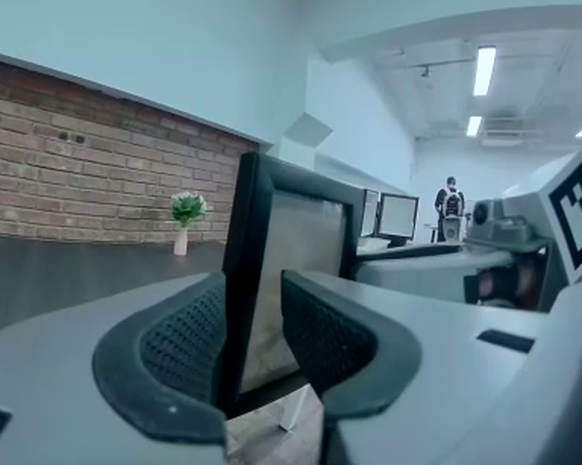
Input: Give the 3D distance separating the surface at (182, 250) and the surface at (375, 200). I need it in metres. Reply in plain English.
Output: The surface at (375, 200) lies at a distance from the surface at (182, 250) of about 1.977m.
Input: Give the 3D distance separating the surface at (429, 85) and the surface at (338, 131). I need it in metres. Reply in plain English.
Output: The surface at (338, 131) lies at a distance from the surface at (429, 85) of about 2.402m.
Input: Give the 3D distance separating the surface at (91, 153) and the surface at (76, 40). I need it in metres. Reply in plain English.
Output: The surface at (76, 40) lies at a distance from the surface at (91, 153) of about 0.483m.
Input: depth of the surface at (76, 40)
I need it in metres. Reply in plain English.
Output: The z-distance from the camera to the surface at (76, 40) is 0.415m.
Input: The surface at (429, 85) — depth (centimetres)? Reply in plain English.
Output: The estimated depth of the surface at (429, 85) from the camera is 296.6cm.
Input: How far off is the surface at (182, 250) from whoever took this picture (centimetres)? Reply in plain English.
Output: The range from the camera to the surface at (182, 250) is 102.8cm.
